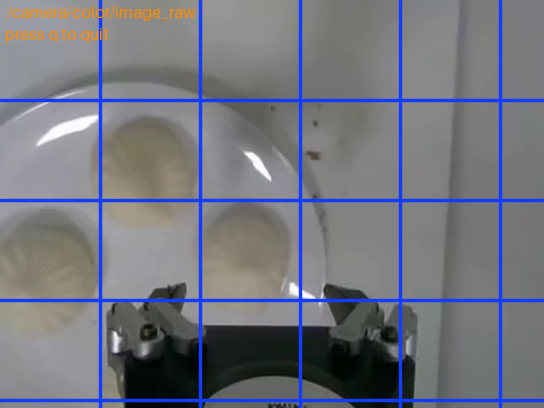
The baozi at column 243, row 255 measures 3.1 in across.
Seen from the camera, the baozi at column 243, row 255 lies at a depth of 12.8 in.
